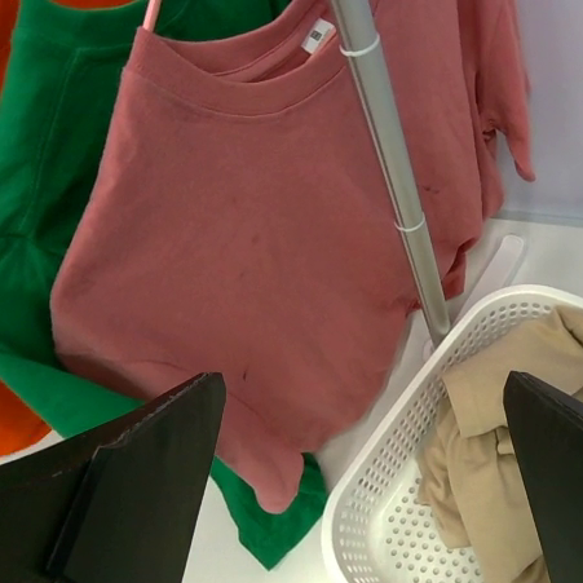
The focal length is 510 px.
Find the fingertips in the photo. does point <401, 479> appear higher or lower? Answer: lower
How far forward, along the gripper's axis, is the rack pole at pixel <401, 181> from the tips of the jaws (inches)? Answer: around 8.4 inches
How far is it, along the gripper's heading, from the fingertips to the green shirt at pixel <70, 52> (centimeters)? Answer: around 18.6 centimeters
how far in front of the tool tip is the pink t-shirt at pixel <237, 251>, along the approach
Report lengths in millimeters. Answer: around 165 millimeters
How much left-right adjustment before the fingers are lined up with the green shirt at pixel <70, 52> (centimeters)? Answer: left 14.8 centimeters
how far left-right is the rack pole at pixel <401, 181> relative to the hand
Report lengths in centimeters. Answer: right 2.6 centimeters
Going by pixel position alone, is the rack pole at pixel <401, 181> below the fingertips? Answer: no
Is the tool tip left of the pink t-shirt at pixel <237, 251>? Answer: no
